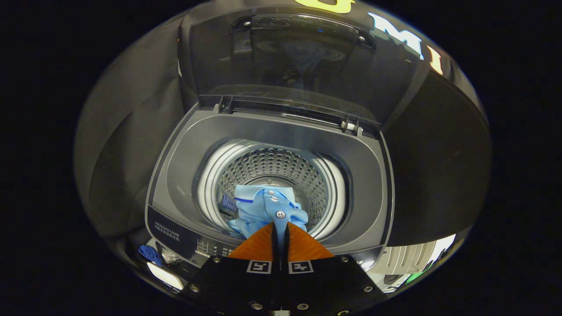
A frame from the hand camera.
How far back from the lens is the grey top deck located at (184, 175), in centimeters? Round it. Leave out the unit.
19
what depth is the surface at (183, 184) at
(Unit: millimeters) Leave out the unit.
185
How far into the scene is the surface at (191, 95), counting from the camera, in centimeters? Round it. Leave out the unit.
50
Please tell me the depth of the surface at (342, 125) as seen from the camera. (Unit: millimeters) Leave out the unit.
200
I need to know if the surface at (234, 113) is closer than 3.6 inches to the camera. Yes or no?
No.
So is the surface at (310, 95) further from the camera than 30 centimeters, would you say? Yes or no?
No.
